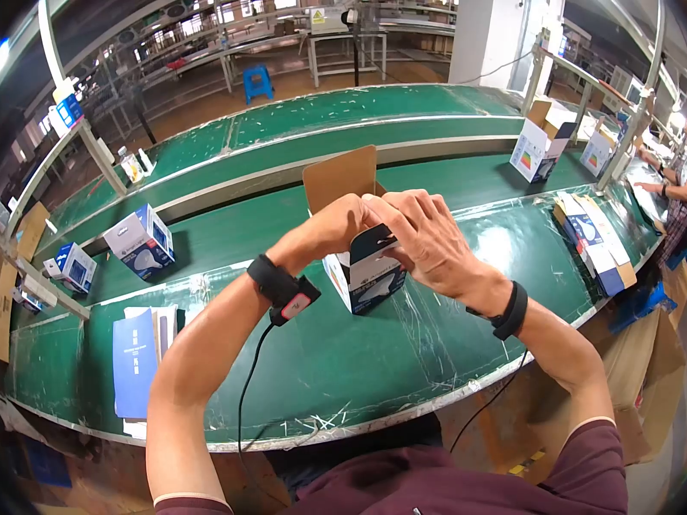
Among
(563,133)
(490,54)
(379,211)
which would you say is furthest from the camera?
(490,54)

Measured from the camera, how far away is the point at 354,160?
373 mm

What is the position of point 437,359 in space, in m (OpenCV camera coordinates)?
(0.178, 0.196, 0.455)

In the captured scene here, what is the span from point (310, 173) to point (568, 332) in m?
0.42

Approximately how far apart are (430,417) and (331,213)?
47.4 centimetres

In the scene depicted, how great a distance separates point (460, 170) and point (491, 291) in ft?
2.00

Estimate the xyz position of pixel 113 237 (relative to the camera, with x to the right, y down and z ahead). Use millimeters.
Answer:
(-577, -47, 470)

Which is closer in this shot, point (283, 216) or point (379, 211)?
point (379, 211)

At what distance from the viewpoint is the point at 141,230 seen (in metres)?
0.50

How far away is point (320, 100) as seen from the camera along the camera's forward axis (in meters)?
1.07

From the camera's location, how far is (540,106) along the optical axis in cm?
59.4

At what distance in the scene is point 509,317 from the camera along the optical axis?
10.47 inches

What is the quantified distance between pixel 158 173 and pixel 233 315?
3.315 feet

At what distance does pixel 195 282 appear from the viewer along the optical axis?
577mm

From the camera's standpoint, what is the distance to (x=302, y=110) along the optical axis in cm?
102.4

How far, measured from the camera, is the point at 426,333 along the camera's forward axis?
1.589 feet

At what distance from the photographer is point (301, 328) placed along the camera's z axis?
0.51m

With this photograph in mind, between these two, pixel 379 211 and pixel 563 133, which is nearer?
pixel 379 211

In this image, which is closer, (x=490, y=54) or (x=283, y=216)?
(x=283, y=216)

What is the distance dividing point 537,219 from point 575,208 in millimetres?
162

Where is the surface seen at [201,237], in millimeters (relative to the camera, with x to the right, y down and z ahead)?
(-399, -55, 664)

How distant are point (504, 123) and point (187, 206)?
1.31 meters

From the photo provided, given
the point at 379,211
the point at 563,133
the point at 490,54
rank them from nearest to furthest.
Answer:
the point at 379,211 → the point at 563,133 → the point at 490,54
